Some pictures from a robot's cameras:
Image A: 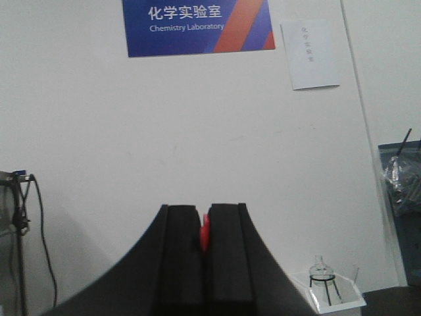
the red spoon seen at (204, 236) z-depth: 92 mm
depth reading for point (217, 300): 69 mm
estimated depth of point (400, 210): 1208 mm
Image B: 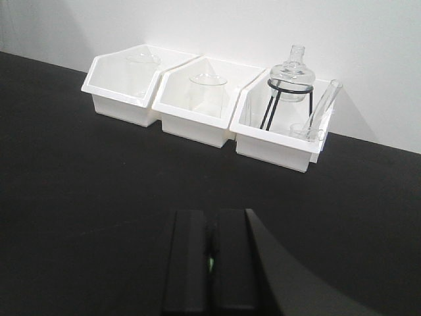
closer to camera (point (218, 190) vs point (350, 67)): point (218, 190)
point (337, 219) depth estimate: 462 mm
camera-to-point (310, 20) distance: 653 mm
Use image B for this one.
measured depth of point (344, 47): 650 mm
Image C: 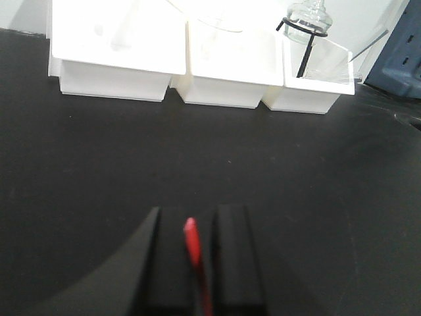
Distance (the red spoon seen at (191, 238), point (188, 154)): 273 mm
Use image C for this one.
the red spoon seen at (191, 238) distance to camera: 95 mm
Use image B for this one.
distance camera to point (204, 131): 604 mm
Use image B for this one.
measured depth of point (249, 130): 550 mm
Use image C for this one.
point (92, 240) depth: 240 mm
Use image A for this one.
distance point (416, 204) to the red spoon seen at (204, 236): 1382 mm
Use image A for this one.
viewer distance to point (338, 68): 1344 mm
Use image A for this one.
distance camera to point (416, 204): 1207 mm
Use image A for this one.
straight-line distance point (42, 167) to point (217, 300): 1218 mm
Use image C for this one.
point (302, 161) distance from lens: 429 mm
